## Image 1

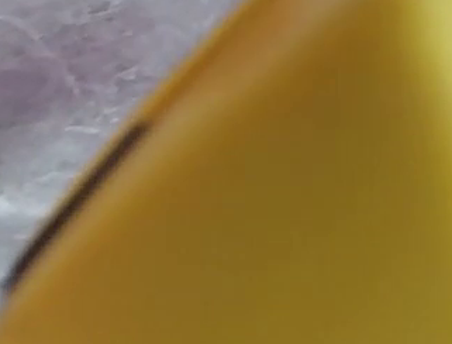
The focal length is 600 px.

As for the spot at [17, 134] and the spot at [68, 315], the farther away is the spot at [17, 134].
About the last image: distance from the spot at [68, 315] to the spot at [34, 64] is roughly 26cm
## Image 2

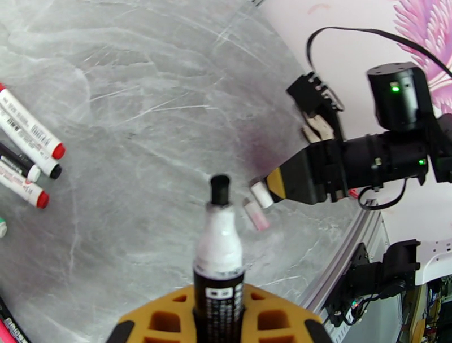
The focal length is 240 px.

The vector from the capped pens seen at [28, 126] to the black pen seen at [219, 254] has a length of 21cm.
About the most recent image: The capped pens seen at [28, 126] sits 15cm from the camera.
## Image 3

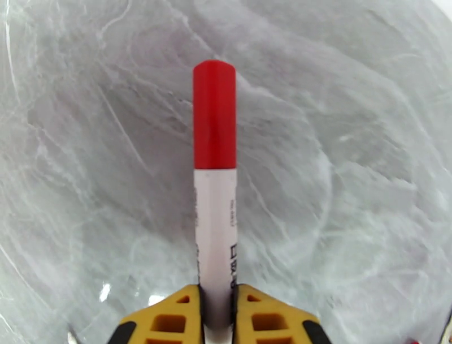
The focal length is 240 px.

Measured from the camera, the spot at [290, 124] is 14cm away.
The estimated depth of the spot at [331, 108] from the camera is 14cm.
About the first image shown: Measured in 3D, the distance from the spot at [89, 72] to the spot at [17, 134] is 5cm.
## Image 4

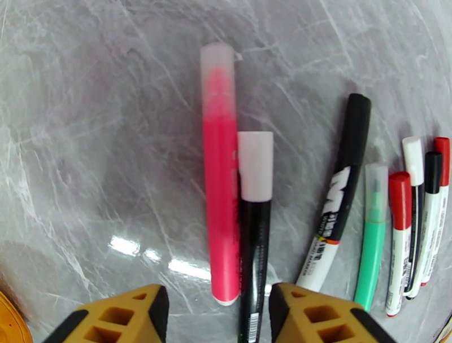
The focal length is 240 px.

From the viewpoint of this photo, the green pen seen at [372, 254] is 12cm away.
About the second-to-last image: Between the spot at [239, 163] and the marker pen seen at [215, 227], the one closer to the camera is the marker pen seen at [215, 227].
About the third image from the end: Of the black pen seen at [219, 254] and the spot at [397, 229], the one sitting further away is the spot at [397, 229].
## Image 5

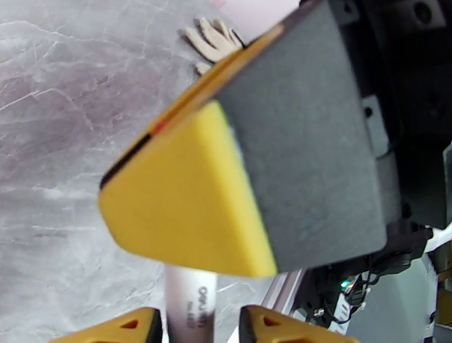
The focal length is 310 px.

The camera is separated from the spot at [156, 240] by 6cm.
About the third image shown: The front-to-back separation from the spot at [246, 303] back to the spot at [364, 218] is 7cm.
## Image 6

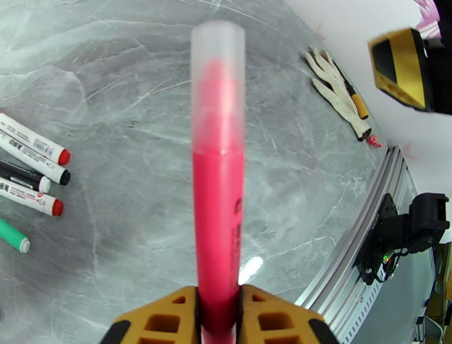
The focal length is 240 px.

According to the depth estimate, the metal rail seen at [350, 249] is 32cm from the camera.
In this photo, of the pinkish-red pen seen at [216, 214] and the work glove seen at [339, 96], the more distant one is the work glove.
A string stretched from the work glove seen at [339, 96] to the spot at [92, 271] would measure 47cm.
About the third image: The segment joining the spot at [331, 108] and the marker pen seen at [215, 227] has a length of 12cm.
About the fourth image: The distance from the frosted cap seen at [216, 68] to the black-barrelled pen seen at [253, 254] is 9cm.
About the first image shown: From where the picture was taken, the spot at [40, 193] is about 24cm away.
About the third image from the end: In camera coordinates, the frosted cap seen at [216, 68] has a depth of 10cm.
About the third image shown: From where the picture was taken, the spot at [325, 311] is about 14cm away.
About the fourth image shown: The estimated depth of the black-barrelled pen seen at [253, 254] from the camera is 11cm.
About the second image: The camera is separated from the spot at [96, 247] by 18cm.
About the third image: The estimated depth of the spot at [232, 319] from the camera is 8cm.
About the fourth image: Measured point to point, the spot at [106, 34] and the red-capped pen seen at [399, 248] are 23cm apart.
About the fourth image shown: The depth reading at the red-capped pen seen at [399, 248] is 13cm.
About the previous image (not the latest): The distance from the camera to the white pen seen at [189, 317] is 8cm.
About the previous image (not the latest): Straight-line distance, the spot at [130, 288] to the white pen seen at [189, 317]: 17cm.
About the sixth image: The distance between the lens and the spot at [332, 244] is 30cm.
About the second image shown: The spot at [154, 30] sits 30cm from the camera.
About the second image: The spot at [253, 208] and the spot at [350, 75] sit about 50cm from each other.
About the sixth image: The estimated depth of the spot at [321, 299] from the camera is 27cm.
